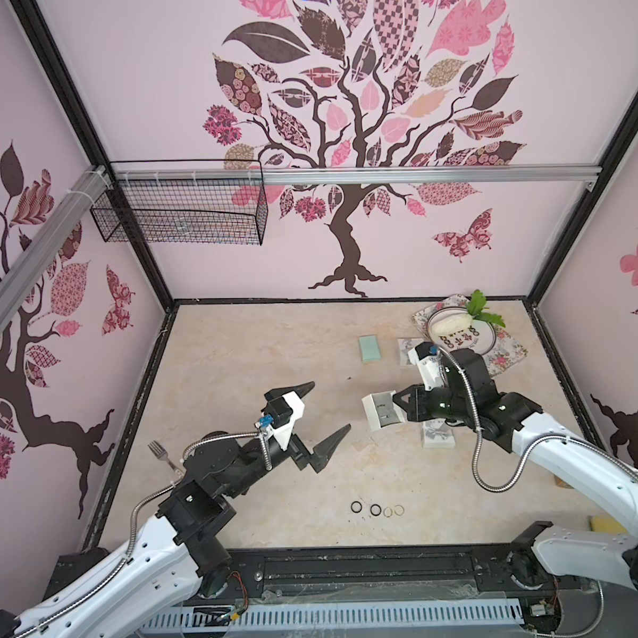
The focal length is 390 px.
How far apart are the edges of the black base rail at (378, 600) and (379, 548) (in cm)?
8.9
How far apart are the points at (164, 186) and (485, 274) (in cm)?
94.6
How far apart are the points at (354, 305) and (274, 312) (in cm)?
25.6
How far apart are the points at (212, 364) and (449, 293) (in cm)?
74.9
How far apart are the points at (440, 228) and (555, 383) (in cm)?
52.6
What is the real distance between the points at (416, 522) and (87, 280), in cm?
90.1
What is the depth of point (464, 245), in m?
1.151
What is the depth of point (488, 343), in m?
1.095
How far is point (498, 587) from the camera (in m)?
0.732
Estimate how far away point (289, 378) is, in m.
1.055
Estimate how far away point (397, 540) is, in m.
0.796
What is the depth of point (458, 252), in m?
1.172
